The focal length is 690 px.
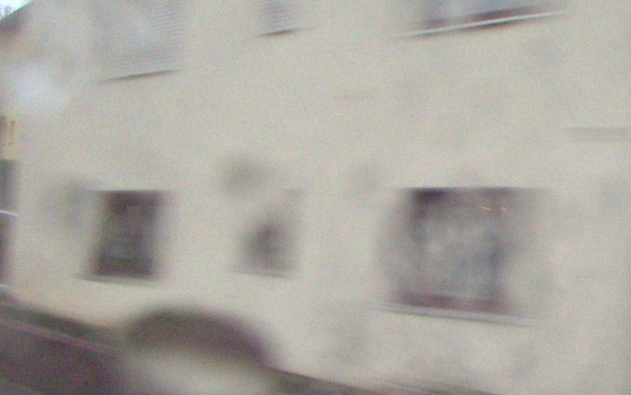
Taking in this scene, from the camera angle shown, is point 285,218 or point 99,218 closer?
point 285,218

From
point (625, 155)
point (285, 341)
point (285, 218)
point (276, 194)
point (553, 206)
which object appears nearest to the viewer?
point (625, 155)

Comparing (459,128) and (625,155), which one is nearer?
(625,155)

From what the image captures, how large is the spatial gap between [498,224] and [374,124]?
1574mm

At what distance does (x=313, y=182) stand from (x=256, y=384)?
2.38 metres

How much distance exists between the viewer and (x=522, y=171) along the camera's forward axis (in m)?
5.75

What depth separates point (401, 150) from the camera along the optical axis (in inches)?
262

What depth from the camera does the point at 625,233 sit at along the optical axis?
506 centimetres

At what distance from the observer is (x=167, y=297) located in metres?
8.65

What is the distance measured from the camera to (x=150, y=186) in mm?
9105

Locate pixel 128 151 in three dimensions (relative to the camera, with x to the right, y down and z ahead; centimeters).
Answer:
(-230, -53, 950)

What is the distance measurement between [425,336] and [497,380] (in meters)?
0.82

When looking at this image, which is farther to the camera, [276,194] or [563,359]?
[276,194]

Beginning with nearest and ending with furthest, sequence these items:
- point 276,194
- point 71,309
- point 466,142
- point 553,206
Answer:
point 553,206, point 466,142, point 276,194, point 71,309

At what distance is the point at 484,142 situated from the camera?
6.06 meters

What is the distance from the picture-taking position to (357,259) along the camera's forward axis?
6.79 m

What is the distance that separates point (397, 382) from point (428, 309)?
28.7 inches

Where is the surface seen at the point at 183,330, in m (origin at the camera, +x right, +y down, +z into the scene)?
(-1.34, 1.33, 7.35)

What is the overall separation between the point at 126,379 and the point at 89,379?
579 mm

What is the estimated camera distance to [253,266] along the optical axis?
7.89 meters

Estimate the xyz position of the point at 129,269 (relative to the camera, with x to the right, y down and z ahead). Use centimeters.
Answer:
(-233, 91, 939)

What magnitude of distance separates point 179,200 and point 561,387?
5.16 metres

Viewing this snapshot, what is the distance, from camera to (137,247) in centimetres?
938
